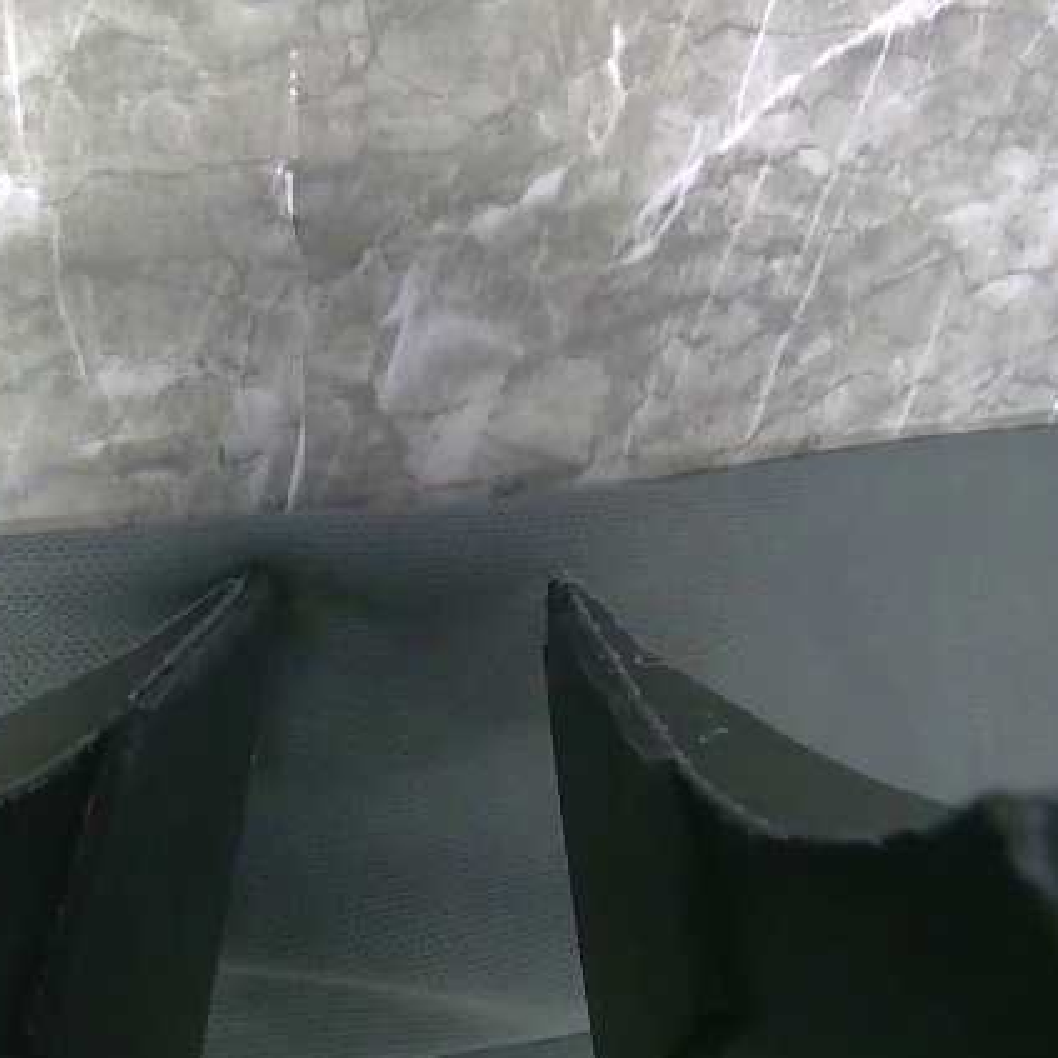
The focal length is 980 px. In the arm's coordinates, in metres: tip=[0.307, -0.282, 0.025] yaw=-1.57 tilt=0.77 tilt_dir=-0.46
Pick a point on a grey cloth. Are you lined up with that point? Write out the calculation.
Grey cloth: at (956, 614)
Spot straight below the gripper: (377, 575)
Error right in the picture ≈ 0.136 m
Error up in the picture ≈ -0.024 m
Picture right, in the arm's axes = (cos(yaw), sin(yaw)) = (cos(-1.57), sin(-1.57)) = (0.001, -1.000)
Picture up, in the arm's axes = (-sin(yaw), cos(yaw)) = (1.000, 0.001)
Move = error right * picture right + error up * picture up = 0.136 * (0.001, -1.000) + (-0.024) * (1.000, 0.001) = (-0.024, -0.136) m
New position = tip + move = (0.307, -0.282) + (-0.024, -0.136) = (0.283, -0.418) m
Distance to move = sqrt((-0.024)^2 + (-0.136)^2) = 0.138 m
Lined up (within 0.02 m)? 0.138 >= 0.02, so no
